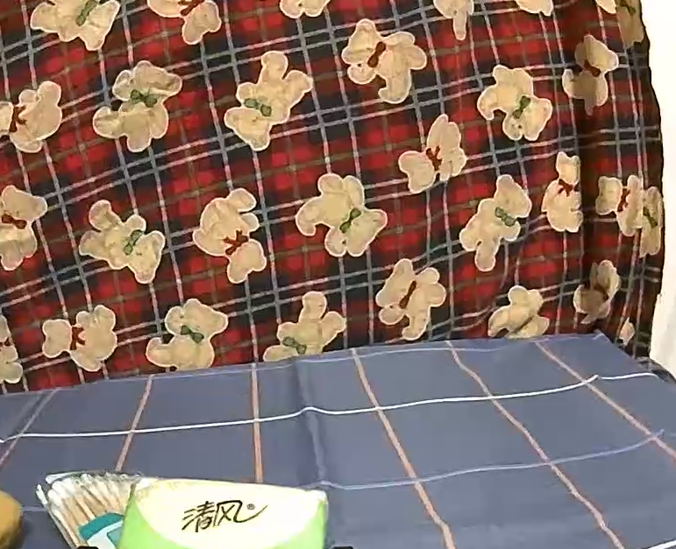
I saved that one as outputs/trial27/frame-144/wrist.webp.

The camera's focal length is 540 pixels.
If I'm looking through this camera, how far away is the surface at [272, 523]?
The image puts the surface at [272, 523] at a depth of 109 mm.
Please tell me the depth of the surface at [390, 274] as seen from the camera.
The estimated depth of the surface at [390, 274] from the camera is 472 mm.
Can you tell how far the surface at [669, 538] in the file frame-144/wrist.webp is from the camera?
Looking through the camera, the surface at [669, 538] in the file frame-144/wrist.webp is about 218 mm away.
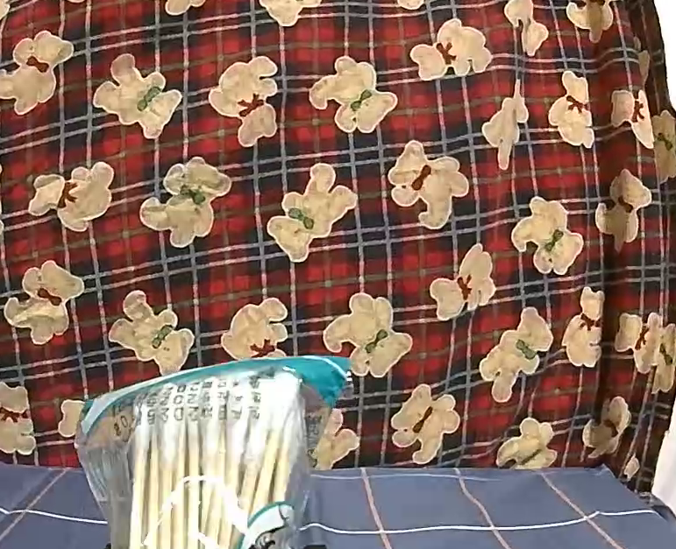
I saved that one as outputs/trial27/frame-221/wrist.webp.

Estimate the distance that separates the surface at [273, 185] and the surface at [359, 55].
The distance of the surface at [273, 185] from the surface at [359, 55] is about 144 mm.
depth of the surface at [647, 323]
The distance from the camera to the surface at [647, 323] is 465 mm.
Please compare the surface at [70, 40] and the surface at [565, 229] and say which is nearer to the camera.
Of the surface at [70, 40] and the surface at [565, 229], the lower depth value goes to the surface at [70, 40].
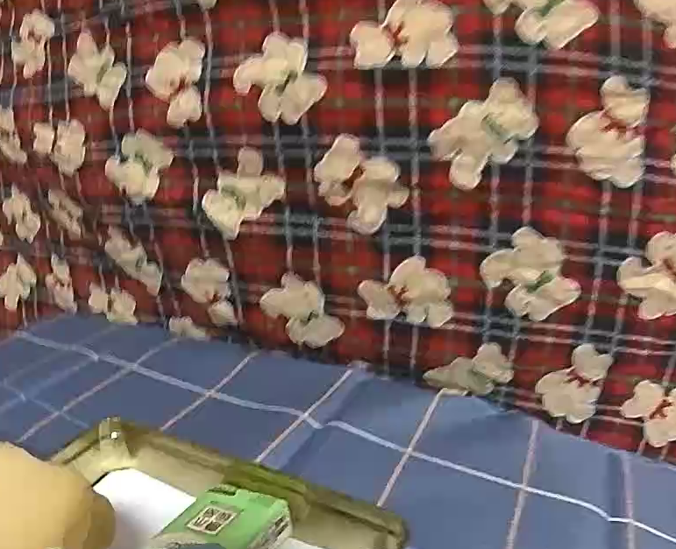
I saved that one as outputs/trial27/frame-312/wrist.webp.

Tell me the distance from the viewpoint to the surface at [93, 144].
The distance from the camera to the surface at [93, 144] is 479 mm.
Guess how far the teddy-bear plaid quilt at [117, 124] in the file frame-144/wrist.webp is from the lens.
From where the picture was taken, the teddy-bear plaid quilt at [117, 124] in the file frame-144/wrist.webp is about 397 mm away.
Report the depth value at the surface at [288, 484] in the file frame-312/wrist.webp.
Measured from the camera, the surface at [288, 484] in the file frame-312/wrist.webp is 261 mm away.
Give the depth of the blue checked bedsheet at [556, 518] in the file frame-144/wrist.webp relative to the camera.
As far as I can tell, the blue checked bedsheet at [556, 518] in the file frame-144/wrist.webp is 244 mm from the camera.
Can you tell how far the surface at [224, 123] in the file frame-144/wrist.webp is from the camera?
The depth of the surface at [224, 123] in the file frame-144/wrist.webp is 424 mm.
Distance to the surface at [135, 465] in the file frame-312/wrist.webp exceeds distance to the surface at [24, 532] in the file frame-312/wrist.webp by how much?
The camera's distance to the surface at [135, 465] in the file frame-312/wrist.webp is greater than its distance to the surface at [24, 532] in the file frame-312/wrist.webp by 155 mm.
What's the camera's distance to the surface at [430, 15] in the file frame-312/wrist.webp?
From where the picture was taken, the surface at [430, 15] in the file frame-312/wrist.webp is about 352 mm away.
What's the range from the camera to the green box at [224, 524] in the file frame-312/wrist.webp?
The depth of the green box at [224, 524] in the file frame-312/wrist.webp is 233 mm.
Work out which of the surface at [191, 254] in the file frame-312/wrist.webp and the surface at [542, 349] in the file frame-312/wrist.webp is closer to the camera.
Of the surface at [191, 254] in the file frame-312/wrist.webp and the surface at [542, 349] in the file frame-312/wrist.webp, nearest the camera position is the surface at [542, 349] in the file frame-312/wrist.webp.
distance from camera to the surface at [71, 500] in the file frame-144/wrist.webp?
The range from the camera to the surface at [71, 500] in the file frame-144/wrist.webp is 198 mm.
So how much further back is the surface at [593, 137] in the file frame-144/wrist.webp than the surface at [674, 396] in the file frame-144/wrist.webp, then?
The camera's distance to the surface at [593, 137] in the file frame-144/wrist.webp is greater than its distance to the surface at [674, 396] in the file frame-144/wrist.webp by 98 mm.
